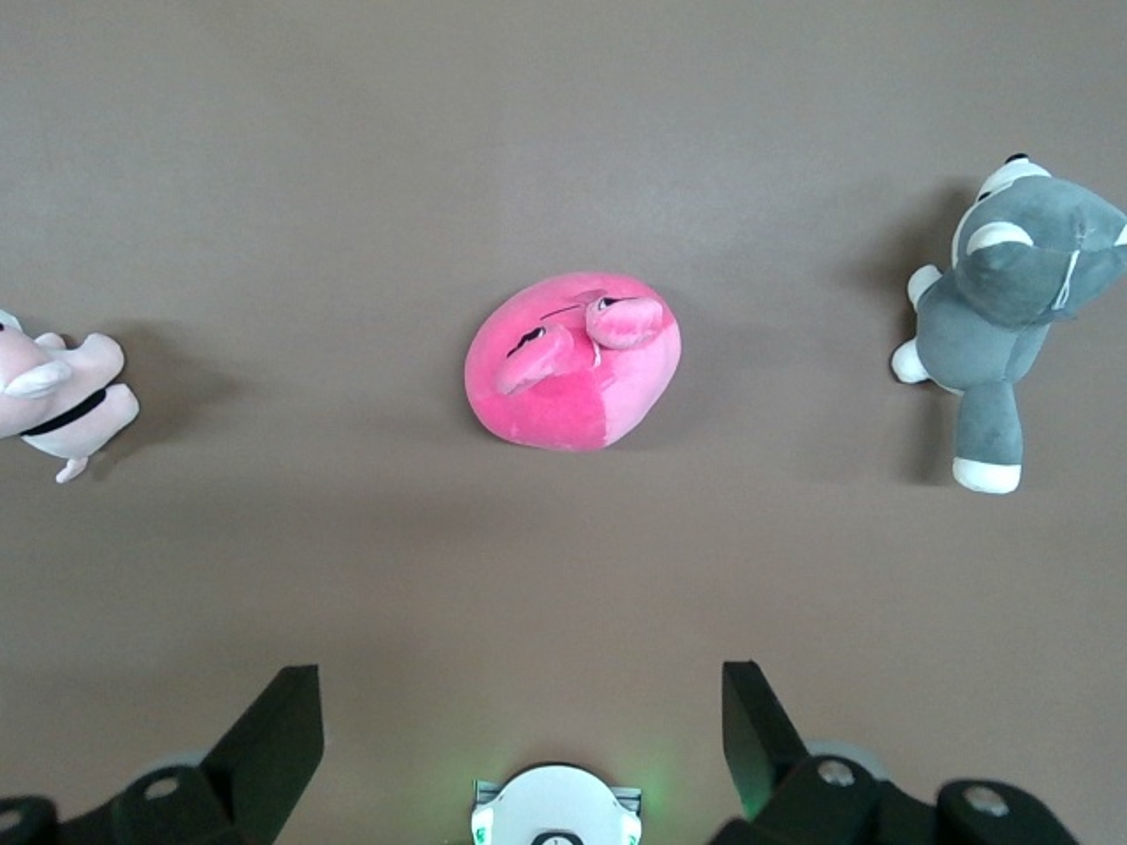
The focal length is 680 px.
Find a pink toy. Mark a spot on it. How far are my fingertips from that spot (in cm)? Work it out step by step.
Where the fingertips would meet: at (522, 673), depth ≈ 16.4 cm
Pink toy: at (576, 356), depth ≈ 51.0 cm
Ahead = object depth - fingertip depth = 51.0 - 16.4 = 34.6 cm
Right of the fingertips ≈ 1.7 cm
Down from the fingertips ≈ -11.1 cm
Distance = √(ahead² + right² + down²) = √(34.6² + 1.7² + (-11.1)²) = 36.4 cm
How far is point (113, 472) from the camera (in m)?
0.69
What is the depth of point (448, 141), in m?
0.63
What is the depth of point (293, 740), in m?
0.13
